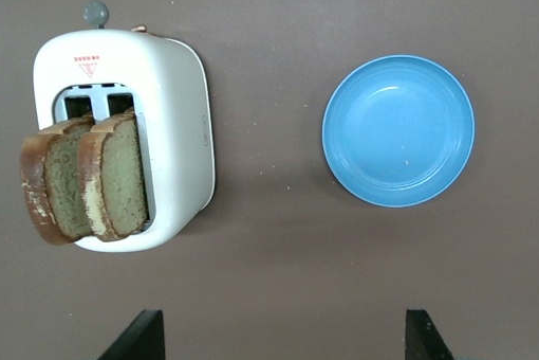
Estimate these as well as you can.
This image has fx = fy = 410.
Q: lateral offset of the slice at (49, 156) from the gripper fingers? Use a full sentence.
A: Measured left/right from the fingertips, the slice at (49, 156) sits 206 mm to the left.
Q: Sideways and up-down adjustment to point the claw at the blue plate at (398, 124)? Use a full sentence.
A: Aiming the tool tip at the blue plate at (398, 124) without moving forward requires 125 mm to the right and 80 mm up.
Q: The distance from the gripper fingertips to the toaster at (100, 71) is what? Use a full sentence.
A: The toaster at (100, 71) lies roughly 323 mm from the fingertips.
Q: Along the gripper frame's vertical axis, how far is the slice at (49, 156) from where the gripper points? Use a full sentence.
A: To line the gripper up with the slice at (49, 156) in its own frame, it must move 53 mm up.
Q: If the hand keeps moving straight where it points, how far until the fingertips are level with the slice at (49, 156)? Use a full sentence.
A: The remaining forward travel before the fingers are even with the slice at (49, 156) is 175 mm.
Q: Depth to the blue plate at (398, 124), please. Use a full sentence.
A: Along the camera's viewing axis, the blue plate at (398, 124) is 546 mm out.
